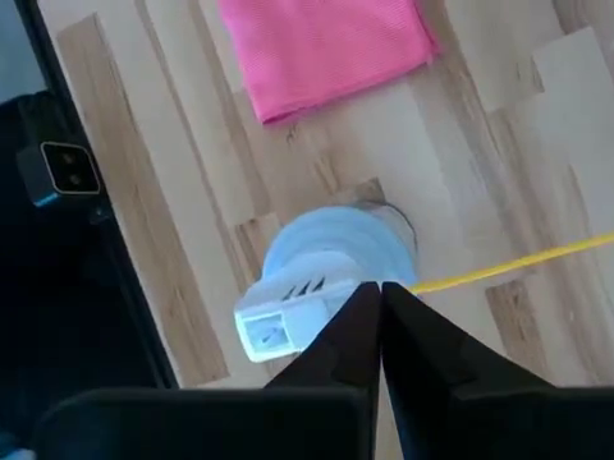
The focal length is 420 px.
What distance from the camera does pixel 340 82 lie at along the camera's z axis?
1.016 ft

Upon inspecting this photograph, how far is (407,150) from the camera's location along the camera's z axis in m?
0.314

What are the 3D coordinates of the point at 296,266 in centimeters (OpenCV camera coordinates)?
(-0.4, 1.3, 15.1)

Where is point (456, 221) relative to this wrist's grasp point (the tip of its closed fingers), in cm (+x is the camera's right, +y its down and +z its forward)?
(9.4, -2.5, 20.2)

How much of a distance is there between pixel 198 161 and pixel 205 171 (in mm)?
10

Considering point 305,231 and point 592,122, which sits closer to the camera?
point 305,231

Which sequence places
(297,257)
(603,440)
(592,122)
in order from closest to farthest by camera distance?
(603,440)
(297,257)
(592,122)

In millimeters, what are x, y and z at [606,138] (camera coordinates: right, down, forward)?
(212, -65, 275)

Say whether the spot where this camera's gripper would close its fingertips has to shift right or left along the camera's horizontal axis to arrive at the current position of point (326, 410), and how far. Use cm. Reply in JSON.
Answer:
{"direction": "left", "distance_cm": 1.8}

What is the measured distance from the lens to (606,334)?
28.8 centimetres

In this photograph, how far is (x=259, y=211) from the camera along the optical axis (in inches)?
13.81

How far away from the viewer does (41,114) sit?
36.6cm

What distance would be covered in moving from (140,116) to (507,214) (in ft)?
1.027

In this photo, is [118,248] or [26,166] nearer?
[26,166]

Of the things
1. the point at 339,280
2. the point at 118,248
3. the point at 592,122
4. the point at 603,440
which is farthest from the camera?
the point at 118,248

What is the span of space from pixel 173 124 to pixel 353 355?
33.9cm

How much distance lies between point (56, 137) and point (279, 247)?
0.286m

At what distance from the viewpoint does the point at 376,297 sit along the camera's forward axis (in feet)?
0.303

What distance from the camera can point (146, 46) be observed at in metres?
0.363

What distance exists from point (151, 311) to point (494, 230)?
30.0 centimetres

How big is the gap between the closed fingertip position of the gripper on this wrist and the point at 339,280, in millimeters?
23

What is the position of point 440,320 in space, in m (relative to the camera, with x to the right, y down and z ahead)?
(0.026, 0.018, 0.080)

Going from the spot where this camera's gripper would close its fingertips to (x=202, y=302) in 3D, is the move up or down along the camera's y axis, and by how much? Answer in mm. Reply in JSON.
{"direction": "down", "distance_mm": 45}

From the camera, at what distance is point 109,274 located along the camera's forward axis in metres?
0.393

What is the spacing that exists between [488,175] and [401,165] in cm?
6.5

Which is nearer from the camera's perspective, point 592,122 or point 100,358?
point 592,122

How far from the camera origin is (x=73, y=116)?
38.5 cm
